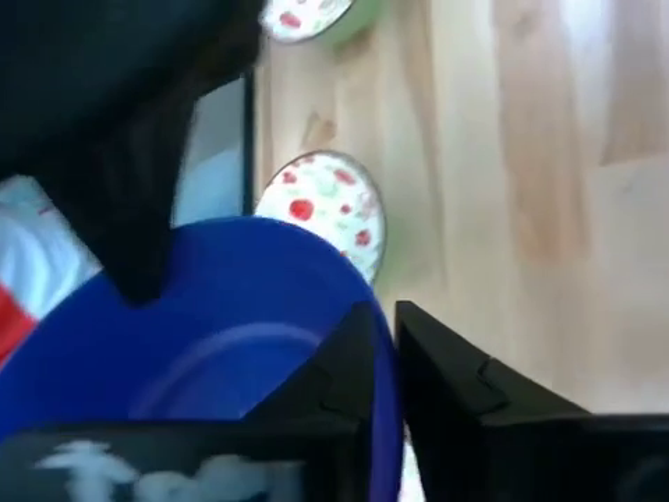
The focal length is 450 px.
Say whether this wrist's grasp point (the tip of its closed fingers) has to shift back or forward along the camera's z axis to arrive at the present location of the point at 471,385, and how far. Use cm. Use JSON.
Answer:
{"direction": "back", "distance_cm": 4.4}

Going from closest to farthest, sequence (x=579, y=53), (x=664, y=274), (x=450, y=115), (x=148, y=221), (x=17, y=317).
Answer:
(x=148, y=221) < (x=664, y=274) < (x=579, y=53) < (x=450, y=115) < (x=17, y=317)

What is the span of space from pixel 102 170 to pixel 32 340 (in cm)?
6.0

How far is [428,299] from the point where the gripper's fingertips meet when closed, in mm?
201

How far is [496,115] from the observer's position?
28.7 cm

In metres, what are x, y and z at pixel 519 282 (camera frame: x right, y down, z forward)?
(0.110, 0.019, 0.266)

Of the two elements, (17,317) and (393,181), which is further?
(17,317)

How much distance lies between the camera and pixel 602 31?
25.1 centimetres

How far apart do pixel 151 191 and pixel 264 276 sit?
1.66 inches

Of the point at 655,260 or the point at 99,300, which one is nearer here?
the point at 99,300

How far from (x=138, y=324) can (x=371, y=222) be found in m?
0.204

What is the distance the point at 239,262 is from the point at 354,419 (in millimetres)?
96

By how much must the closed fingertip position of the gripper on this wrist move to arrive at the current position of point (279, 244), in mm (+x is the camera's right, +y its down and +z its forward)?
(-31, -20, 30)

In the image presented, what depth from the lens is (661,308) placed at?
0.219 m

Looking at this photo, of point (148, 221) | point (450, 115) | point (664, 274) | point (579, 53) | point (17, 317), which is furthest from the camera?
point (17, 317)

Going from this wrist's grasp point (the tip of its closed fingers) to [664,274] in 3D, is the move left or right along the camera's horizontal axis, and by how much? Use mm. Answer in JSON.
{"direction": "right", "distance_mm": 152}

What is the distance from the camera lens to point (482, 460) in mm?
55

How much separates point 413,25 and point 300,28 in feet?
0.286

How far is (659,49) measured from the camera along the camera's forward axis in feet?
0.762

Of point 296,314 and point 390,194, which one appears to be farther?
point 390,194

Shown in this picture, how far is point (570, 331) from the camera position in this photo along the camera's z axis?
245 millimetres

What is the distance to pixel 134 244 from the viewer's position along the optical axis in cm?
13.2

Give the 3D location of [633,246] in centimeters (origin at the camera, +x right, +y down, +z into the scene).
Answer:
(15.7, -0.3, 23.0)

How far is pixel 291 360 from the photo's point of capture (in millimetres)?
147

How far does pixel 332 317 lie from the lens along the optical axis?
139 mm

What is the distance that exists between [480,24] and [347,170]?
0.134 metres

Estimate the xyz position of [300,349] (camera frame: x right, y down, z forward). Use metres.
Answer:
(-0.011, 0.032, 0.147)
